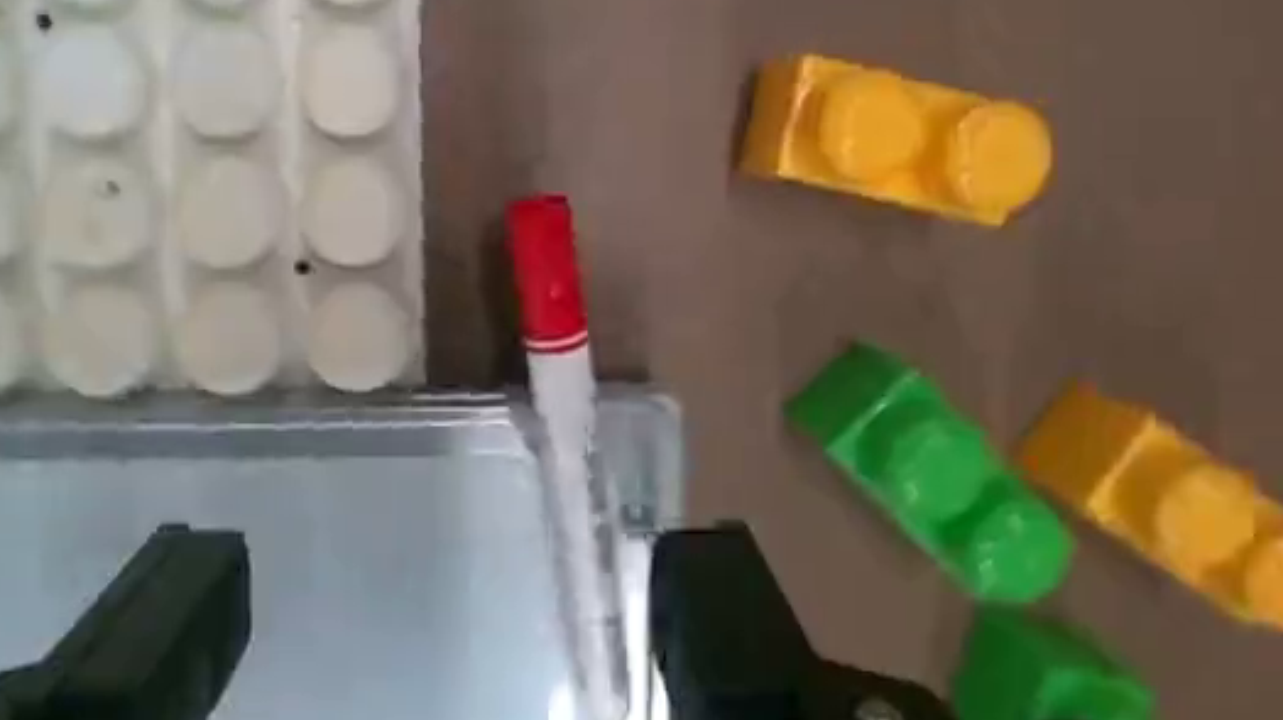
### Please work out how wide the green block seen at [926, 461] is.
1: 3.0 centimetres
2: 4.4 centimetres
1: 3.0 centimetres

